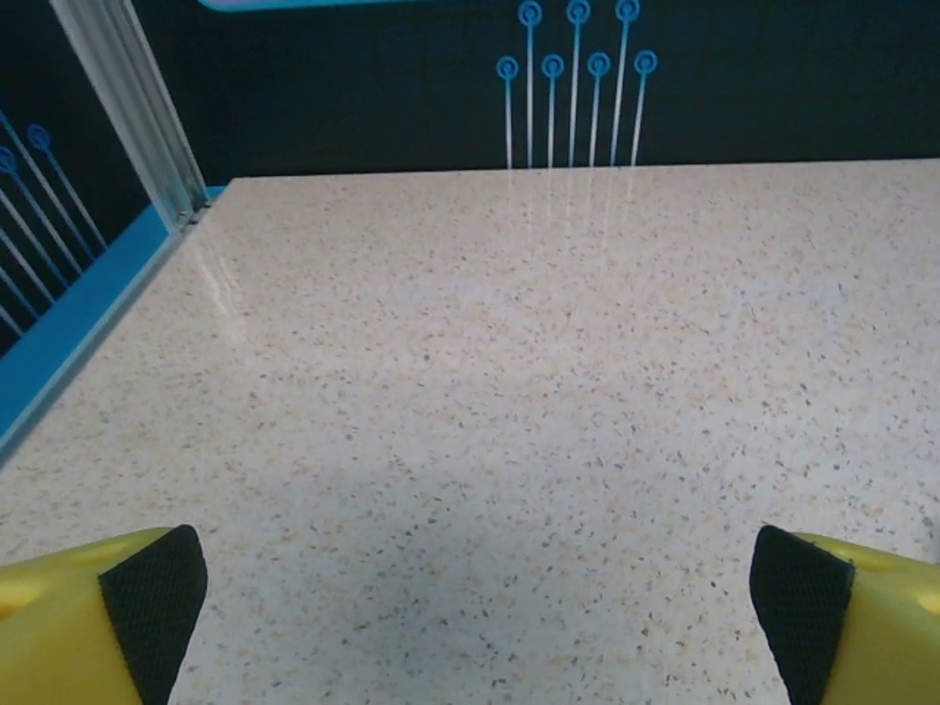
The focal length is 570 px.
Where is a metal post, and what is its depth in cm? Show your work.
Location: (140, 112)
Edges: (109, 118), (166, 90)
Apparent size = sqrt((166 - 109)**2 + (118 - 90)**2) = 64 px
Real size ~ 5.4 cm
Distance from the camera = focal length * real size / apparent size = 570 * 5.4 / 64 = 48.1 cm
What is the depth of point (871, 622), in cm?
6.7
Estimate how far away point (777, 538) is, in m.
0.086
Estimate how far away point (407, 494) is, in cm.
27.7
